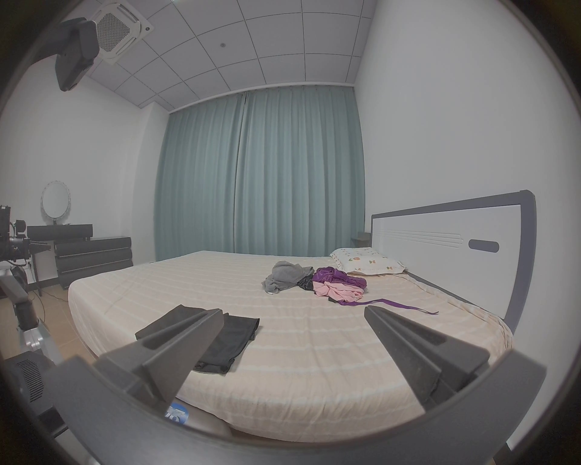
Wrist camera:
What's the range from the camera to the spot at (381, 214) (metres)?
Answer: It's roughly 1.37 m from the lens.
What's the range from the camera to the spot at (341, 340) (metres)?
Answer: It's roughly 0.39 m from the lens.
What's the range from the camera to the spot at (423, 199) (metres)?
Answer: It's roughly 0.78 m from the lens.
